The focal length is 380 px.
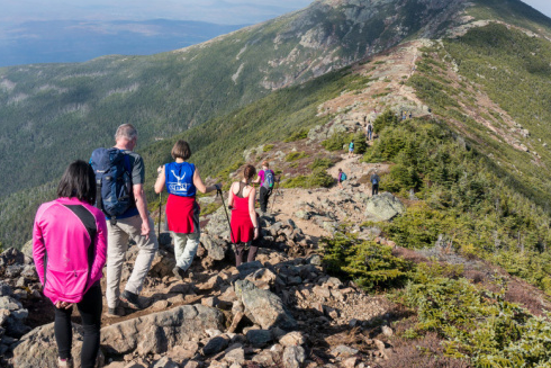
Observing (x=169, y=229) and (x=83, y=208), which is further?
(x=169, y=229)

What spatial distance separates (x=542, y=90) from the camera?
221 feet

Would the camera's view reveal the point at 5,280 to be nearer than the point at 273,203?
Yes

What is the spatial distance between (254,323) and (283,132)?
153 ft

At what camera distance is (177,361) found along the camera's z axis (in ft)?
16.8

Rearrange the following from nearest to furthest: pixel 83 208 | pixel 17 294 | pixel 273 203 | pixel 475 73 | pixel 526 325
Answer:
1. pixel 83 208
2. pixel 526 325
3. pixel 17 294
4. pixel 273 203
5. pixel 475 73

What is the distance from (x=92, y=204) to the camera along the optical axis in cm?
444

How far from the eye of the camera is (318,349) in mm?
5870

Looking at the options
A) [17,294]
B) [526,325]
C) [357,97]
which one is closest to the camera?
[526,325]

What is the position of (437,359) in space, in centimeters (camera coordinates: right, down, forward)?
(215, 231, 506)

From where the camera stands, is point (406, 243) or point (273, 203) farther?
point (273, 203)

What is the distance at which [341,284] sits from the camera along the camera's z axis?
324 inches

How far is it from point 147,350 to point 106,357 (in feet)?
1.76

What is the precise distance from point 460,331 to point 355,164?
58.8 feet

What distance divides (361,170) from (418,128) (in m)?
6.65

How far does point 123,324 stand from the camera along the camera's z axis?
18.4 ft

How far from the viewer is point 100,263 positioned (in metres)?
4.42

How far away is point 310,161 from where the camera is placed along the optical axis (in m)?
26.6

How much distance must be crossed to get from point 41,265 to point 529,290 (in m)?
12.4

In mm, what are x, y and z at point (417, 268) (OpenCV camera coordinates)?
(3343, 1966, 8933)

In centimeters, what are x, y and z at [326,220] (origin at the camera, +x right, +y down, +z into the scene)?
(203, 140, 1500)

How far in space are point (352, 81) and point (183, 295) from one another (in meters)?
62.0

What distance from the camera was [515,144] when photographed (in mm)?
43545
